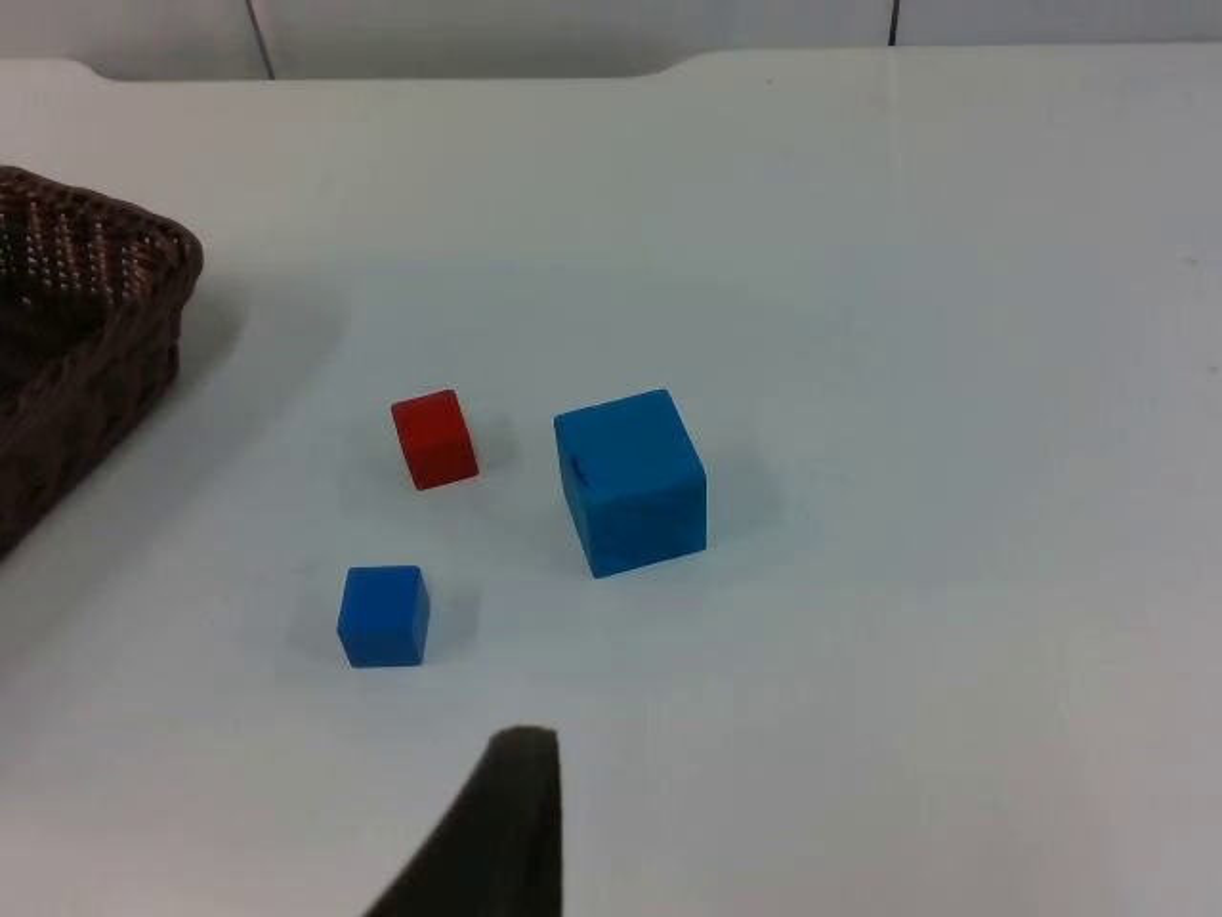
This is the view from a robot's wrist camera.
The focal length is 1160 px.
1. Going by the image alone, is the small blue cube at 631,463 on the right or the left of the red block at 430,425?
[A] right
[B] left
[A] right
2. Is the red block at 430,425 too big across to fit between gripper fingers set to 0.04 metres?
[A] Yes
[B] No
[B] No
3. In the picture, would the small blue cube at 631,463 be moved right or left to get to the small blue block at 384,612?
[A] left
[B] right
[A] left
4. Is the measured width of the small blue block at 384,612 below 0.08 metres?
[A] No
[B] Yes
[B] Yes
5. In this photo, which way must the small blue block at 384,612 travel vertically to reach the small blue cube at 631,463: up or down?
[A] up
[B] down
[A] up
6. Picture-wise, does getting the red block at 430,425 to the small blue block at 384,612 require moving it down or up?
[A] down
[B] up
[A] down
